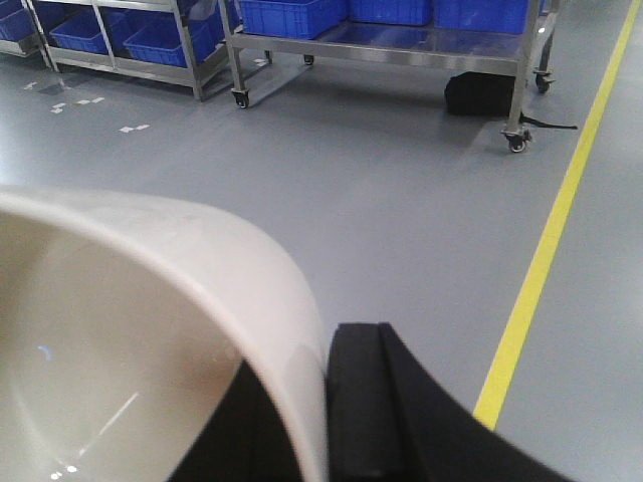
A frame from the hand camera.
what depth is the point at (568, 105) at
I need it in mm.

It's roughly 2389 millimeters from the lens.

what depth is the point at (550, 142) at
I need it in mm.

It's roughly 2137 millimeters from the lens.

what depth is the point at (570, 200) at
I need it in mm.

It's roughly 1798 millimeters from the lens.

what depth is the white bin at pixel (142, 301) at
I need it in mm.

It's roughly 157 millimeters from the lens.

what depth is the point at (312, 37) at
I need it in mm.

It's roughly 2348 millimeters from the lens.

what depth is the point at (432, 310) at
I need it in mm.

It's roughly 1421 millimeters from the lens.

